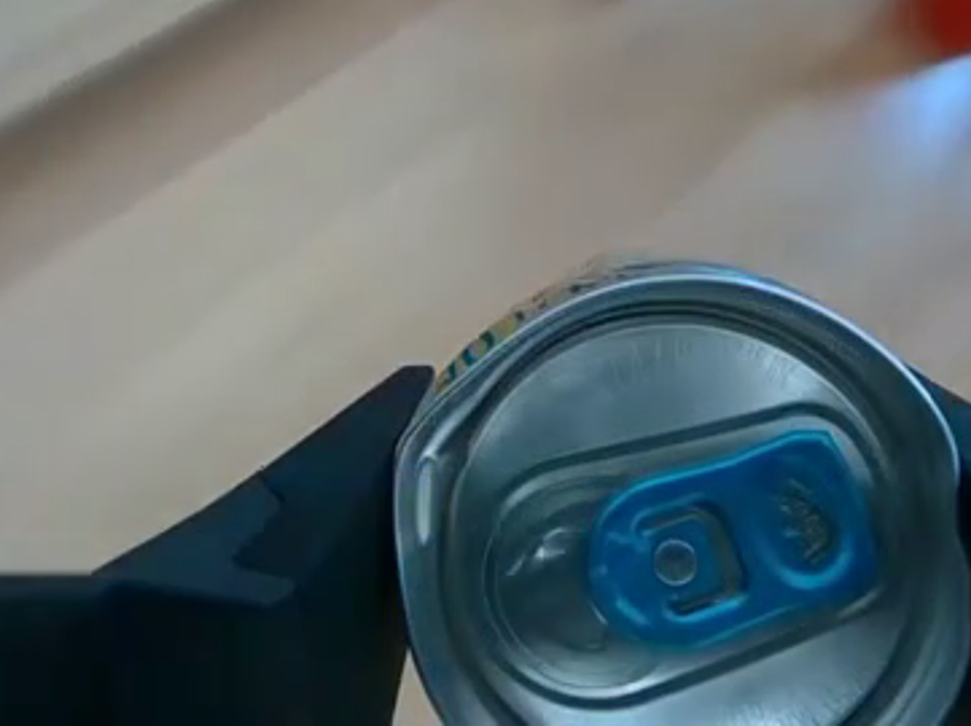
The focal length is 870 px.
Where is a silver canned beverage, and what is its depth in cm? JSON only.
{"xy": [679, 552], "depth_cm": 7.7}
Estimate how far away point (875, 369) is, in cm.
8.2
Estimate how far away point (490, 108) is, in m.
0.38
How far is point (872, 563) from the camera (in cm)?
7.8
